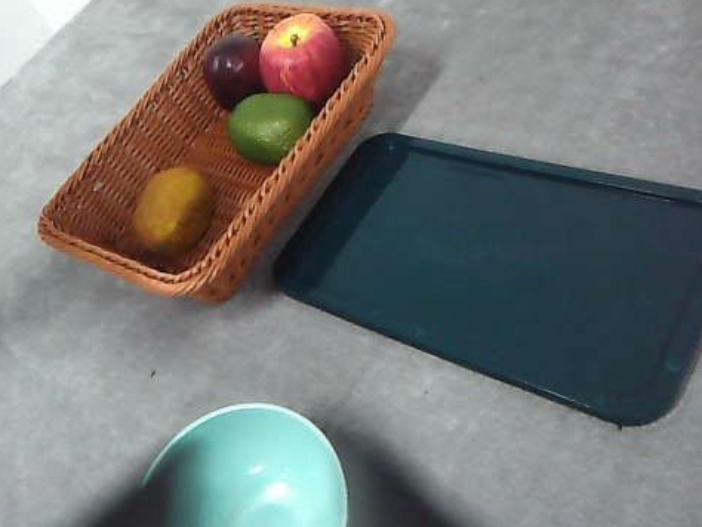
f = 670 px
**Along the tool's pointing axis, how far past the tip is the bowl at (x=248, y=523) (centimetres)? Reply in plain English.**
The bowl lies ahead of the gripper tips, along the gripper axis, by 21.0cm.

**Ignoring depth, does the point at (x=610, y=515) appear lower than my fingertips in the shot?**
Yes.

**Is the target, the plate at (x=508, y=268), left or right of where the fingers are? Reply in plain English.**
The side of the gripper that the plate is on is the right.

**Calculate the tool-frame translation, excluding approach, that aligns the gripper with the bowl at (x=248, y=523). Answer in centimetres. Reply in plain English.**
In the end effector's frame, pointing the fingers straight at the bowl at (x=248, y=523) calls for a shift of 1.1cm left and 19.1cm down.

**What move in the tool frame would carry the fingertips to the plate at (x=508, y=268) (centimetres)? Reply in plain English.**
Using the gripper's own axes, the move from the fingertips to the plate at (x=508, y=268) is 15.5cm right, 6.6cm down and 30.1cm forward.

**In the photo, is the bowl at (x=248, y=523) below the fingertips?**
Yes.

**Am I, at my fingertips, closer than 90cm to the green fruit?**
yes

